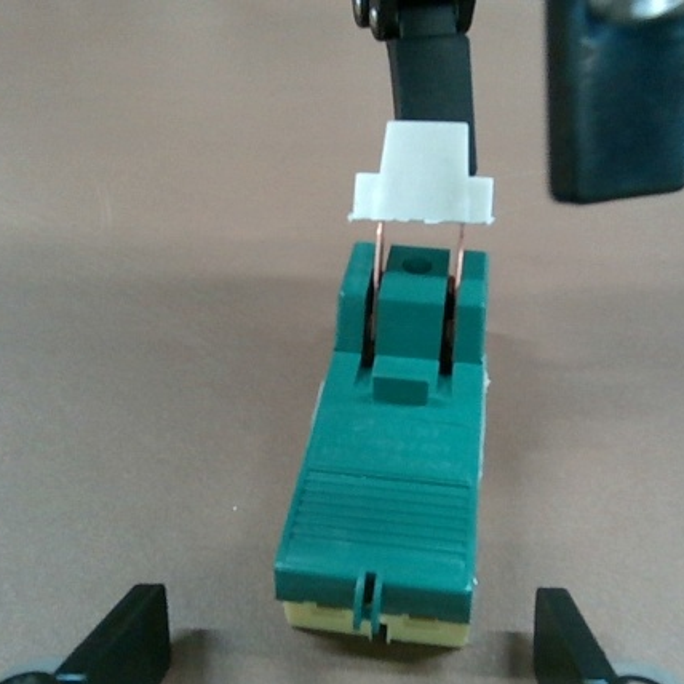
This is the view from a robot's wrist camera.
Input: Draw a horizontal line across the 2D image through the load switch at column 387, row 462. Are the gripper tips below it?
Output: yes
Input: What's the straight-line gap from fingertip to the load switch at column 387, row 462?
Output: approximately 47 millimetres
